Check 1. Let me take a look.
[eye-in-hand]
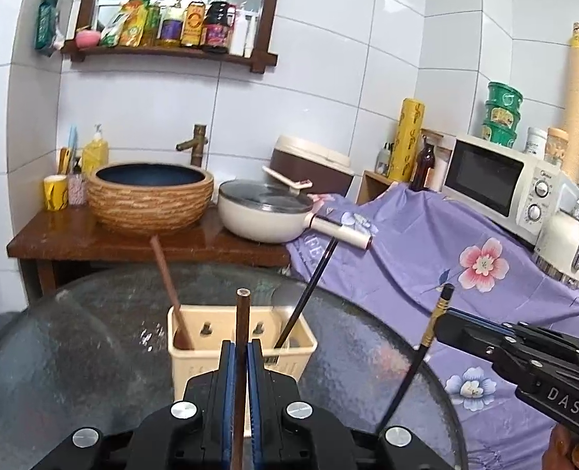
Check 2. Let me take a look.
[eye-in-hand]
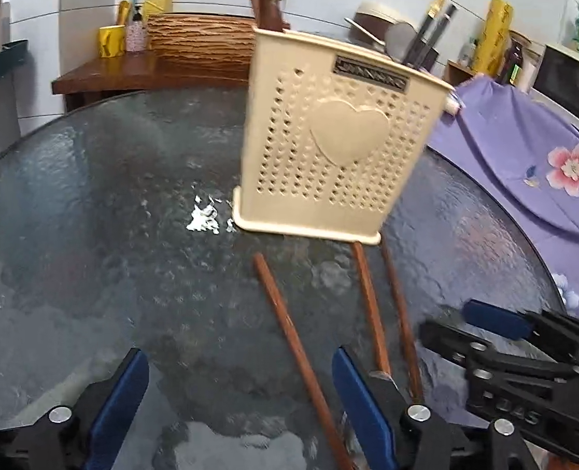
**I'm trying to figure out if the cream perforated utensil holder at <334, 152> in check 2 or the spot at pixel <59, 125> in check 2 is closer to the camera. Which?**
The cream perforated utensil holder at <334, 152> in check 2.

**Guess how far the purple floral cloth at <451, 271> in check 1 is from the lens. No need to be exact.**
86 centimetres.

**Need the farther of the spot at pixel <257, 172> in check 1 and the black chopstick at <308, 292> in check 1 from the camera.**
The spot at pixel <257, 172> in check 1.

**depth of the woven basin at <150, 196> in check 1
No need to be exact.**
72 centimetres.

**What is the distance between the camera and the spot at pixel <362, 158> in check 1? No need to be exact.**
138 centimetres.

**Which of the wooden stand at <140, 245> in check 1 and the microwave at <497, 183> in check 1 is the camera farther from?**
The microwave.

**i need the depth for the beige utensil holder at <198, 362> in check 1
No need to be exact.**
26 centimetres.

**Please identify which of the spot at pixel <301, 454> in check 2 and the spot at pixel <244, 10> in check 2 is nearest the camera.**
The spot at pixel <301, 454> in check 2.

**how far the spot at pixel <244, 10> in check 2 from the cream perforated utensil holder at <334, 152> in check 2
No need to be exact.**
100 centimetres.

